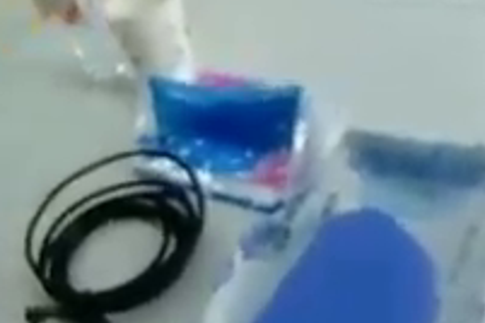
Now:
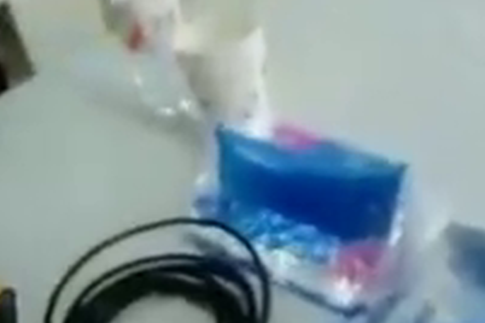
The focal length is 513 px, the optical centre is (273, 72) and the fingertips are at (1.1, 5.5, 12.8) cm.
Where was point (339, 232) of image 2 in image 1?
[253, 147]
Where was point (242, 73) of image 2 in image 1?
[167, 32]
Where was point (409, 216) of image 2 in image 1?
[311, 127]
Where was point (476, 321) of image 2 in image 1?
[374, 204]
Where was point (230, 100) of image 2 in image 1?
[158, 54]
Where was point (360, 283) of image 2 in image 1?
[277, 185]
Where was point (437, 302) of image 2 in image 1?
[341, 192]
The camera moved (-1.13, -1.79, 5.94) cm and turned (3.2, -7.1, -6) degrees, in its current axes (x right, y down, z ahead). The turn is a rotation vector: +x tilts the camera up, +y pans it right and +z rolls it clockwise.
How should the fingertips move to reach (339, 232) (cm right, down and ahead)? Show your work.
In image 1: (253, 147)
Lens distortion: too large to triangulate
Depth by eye ~ 26.0 cm
Right of the camera ~ 3.5 cm
Down from the camera ~ 8.5 cm
From the fingertips = (right, down, depth) - fingertips = (3.5, 8.5, 26.0) - (1.1, 5.5, 12.8) = (2.4, 3.0, 13.2) cm
If I closed now, would that point be between the fingertips? no
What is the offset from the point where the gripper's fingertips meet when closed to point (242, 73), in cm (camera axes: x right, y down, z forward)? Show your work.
In image 1: (167, 32)
Lens distortion: too large to triangulate
Depth by eye ~ 36.3 cm
Right of the camera = (x - centre x) * depth / focal length = (242 - 273) * 36.3 / 513 = -2.2 cm
Down from the camera = (y - centre y) * depth / focal length = (73 - 72) * 36.3 / 513 = 0.1 cm
From the fingertips = (right, down, depth) - fingertips = (-2.2, 0.1, 36.3) - (1.1, 5.5, 12.8) = (-3.3, -5.4, 23.5) cm
If I closed now, would that point be between the fingertips? no
